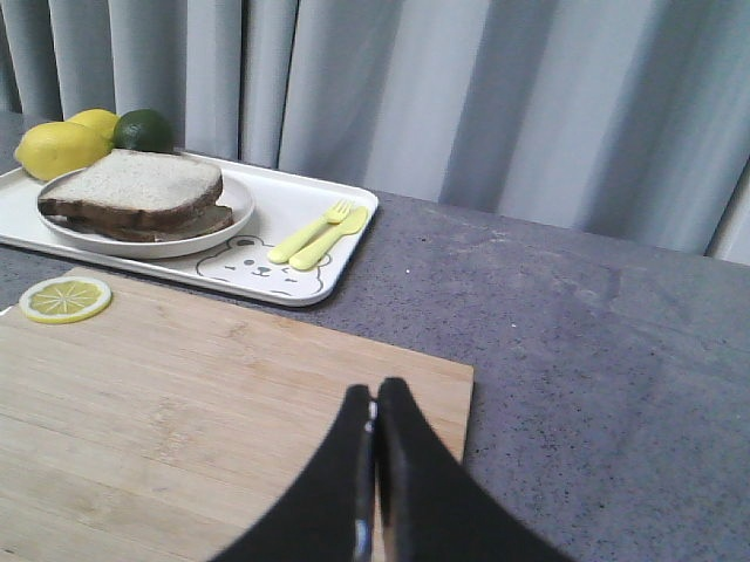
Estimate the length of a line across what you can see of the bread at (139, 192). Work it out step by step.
Real span: about 14.9 cm
Edge pixels: (57, 184), (215, 200)
Span in pixels = sqrt((215 - 57)^2 + (200 - 184)^2) = 159 px
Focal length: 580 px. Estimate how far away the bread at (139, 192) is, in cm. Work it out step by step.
Depth = focal length * real span / span in pixels = 580 * 14.9 / 159 = 54.4 cm
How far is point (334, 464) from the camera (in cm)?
8.2
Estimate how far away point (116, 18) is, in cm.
72.6
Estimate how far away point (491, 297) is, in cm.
54.4
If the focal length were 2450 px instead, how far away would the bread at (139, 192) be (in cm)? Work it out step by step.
Depth = focal length * real span / span in pixels = 2450 * 14.9 / 159 = 229.6 cm
